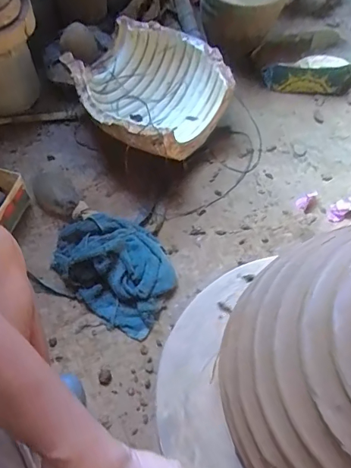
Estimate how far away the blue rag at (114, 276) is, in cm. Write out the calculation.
Edges: (59, 232), (168, 297)
Real size ≈ 26.3 cm
Size in the image = √((168 - 59)² + (297 - 232)²) = 127 px
Focal length ≈ 420 px
Distance = focal length · real size / size in the image = 420 · 26.3 / 127 = 87.0 cm
